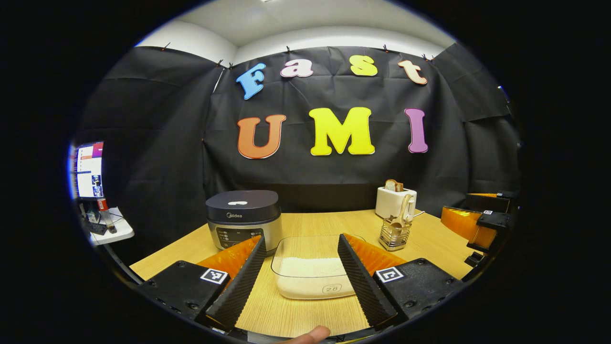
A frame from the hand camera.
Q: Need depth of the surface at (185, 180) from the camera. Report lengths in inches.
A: Around 28.4 in.
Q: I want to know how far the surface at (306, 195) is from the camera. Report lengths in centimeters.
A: Around 79.1 cm.
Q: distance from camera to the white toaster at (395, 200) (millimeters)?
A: Around 536 mm.
